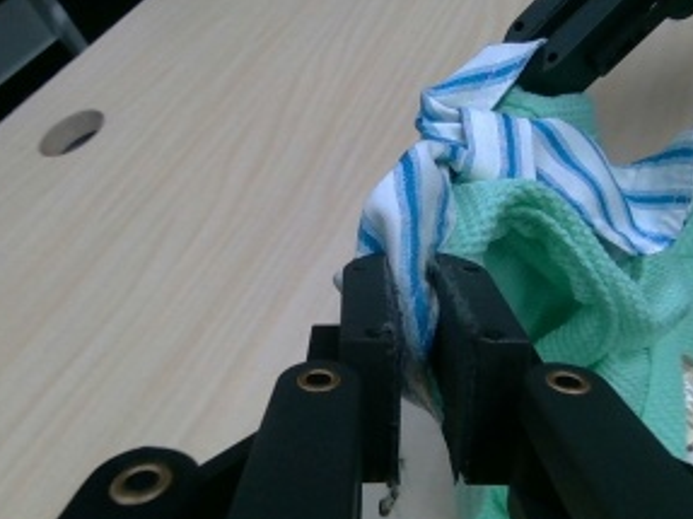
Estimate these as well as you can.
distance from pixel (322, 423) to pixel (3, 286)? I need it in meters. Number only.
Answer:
0.294
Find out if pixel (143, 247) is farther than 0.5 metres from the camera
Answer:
No
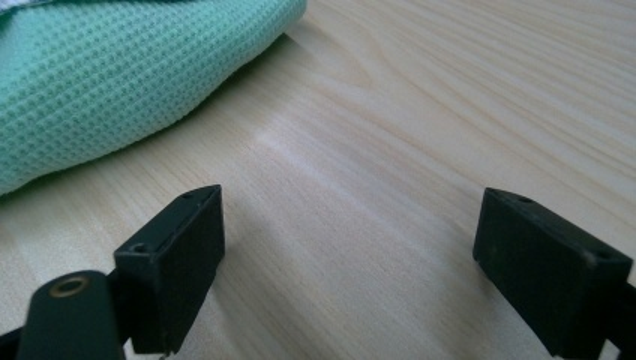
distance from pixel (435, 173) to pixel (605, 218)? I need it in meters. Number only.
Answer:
0.056
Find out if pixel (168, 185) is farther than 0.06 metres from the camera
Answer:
Yes
